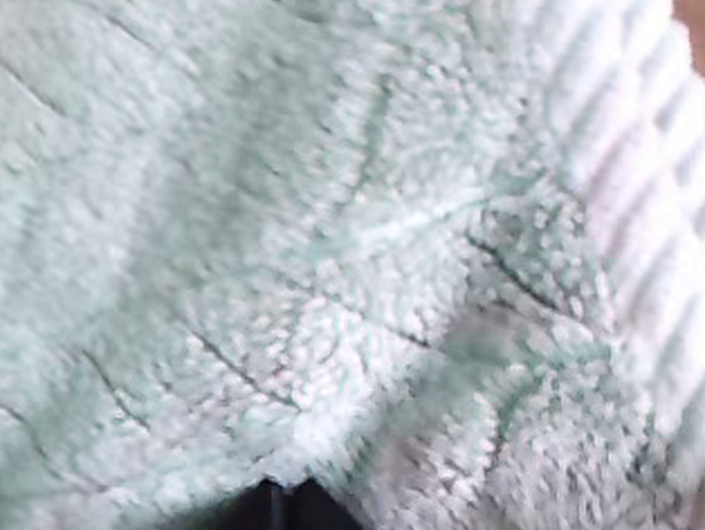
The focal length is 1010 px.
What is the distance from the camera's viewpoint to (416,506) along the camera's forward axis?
11.6cm

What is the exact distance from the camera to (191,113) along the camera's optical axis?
132mm

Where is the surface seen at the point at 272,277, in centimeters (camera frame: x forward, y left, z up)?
(12.3, 1.0, -0.1)

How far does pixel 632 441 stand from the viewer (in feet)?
0.375

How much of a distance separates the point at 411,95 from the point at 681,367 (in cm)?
4.4

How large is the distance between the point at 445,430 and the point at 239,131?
4.5 cm

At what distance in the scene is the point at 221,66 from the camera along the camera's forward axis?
13.1 cm

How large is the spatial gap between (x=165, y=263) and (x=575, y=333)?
0.168 feet

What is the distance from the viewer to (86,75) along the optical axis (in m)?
0.135

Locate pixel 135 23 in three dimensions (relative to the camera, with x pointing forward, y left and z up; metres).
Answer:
(0.134, 0.029, 0.032)

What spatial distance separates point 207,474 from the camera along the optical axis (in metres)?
0.124

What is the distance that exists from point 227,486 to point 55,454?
0.024 m

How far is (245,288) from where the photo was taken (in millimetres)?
124

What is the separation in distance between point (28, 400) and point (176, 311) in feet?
0.083

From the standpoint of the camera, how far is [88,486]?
128 mm

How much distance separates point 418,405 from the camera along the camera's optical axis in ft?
0.396

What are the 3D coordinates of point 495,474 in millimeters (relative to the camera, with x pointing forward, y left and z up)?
(115, -16, -24)

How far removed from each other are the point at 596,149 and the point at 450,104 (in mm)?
18
